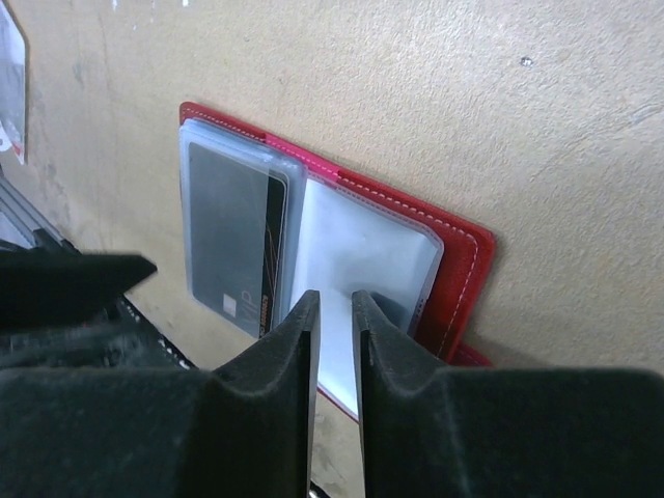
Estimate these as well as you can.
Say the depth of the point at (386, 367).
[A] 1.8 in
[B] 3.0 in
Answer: B
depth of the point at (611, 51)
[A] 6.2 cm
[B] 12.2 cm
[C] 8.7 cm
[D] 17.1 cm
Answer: C
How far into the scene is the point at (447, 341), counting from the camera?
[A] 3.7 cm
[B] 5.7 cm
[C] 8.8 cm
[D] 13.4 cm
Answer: D
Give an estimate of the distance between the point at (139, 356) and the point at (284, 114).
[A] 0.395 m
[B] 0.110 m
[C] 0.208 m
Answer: B
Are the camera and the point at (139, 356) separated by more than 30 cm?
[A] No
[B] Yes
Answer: A
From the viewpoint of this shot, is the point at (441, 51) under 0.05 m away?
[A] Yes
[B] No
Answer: B
